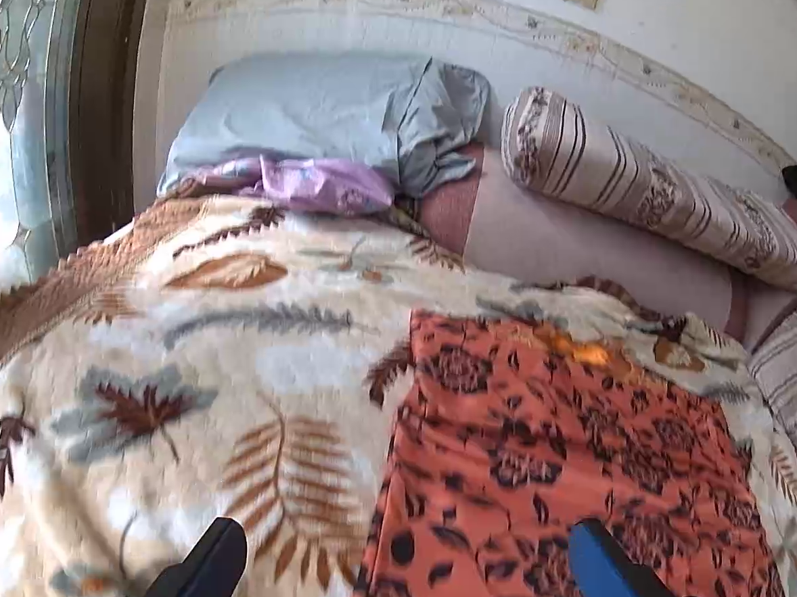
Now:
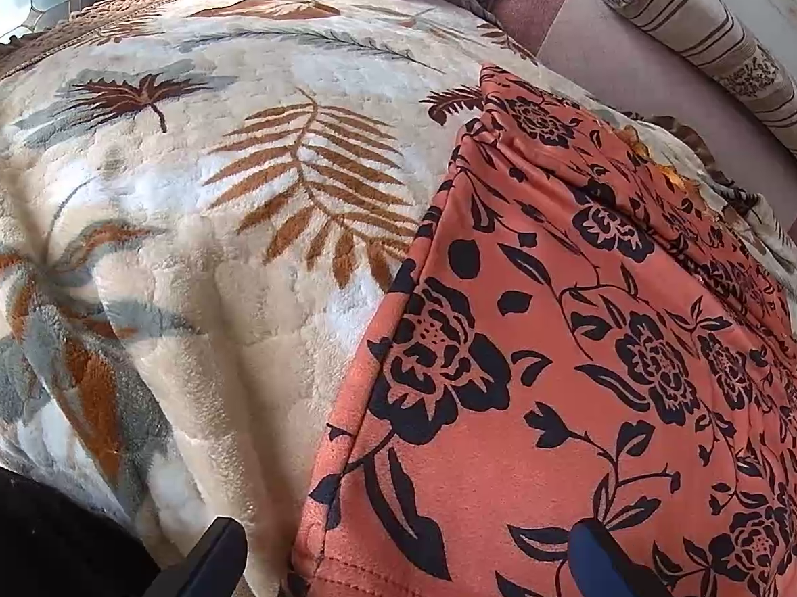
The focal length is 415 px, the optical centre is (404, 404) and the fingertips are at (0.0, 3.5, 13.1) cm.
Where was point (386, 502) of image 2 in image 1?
out of view
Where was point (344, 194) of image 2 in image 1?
[315, 517]
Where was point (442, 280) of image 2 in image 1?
[388, 574]
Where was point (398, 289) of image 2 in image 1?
[359, 588]
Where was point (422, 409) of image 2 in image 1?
out of view
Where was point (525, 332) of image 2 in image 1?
[449, 593]
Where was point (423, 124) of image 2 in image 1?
[365, 413]
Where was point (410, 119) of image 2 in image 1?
[355, 410]
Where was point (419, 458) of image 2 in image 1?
out of view
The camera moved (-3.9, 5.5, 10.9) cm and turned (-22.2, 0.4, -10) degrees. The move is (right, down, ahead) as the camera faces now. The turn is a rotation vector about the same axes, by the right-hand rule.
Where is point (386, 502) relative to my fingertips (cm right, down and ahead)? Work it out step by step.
Match in image 1: out of view, so can't triangulate
Depth by eye ≈ 13.2 cm
Right of the camera = (x − centre x) × depth / focal length = (386 − 404) × 13.2 / 415 = -0.6 cm
Down from the camera = (y − centre y) × depth / focal length = (502 − 404) × 13.2 / 415 = 3.1 cm
Offset = (right, down, depth) − fingertips = (-0.6, 3.1, 13.2) − (0.0, 3.5, 13.1) = (-0.6, -0.4, 0.1) cm
Between the fingers? yes
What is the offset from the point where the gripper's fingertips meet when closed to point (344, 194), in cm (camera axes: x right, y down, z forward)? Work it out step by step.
Match in image 1: (315, 517)
Lens distortion: too large to triangulate
Depth by eye ≈ 17.6 cm
Right of the camera ≈ -2.8 cm
Down from the camera ≈ -9.9 cm
Offset = (right, down, depth) − fingertips = (-2.8, -9.9, 17.6) − (0.0, 3.5, 13.1) = (-2.8, -13.4, 4.5) cm
Between the fingers? no
